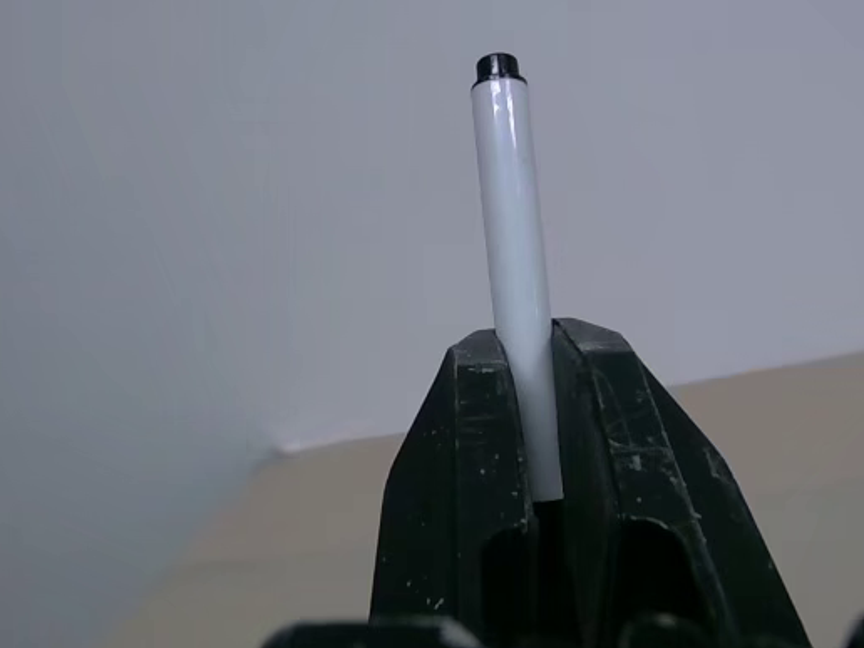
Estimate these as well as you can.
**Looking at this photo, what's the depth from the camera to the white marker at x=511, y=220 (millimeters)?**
About 92 mm from the camera.

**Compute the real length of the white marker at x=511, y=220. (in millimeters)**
I'd guess 61 mm.

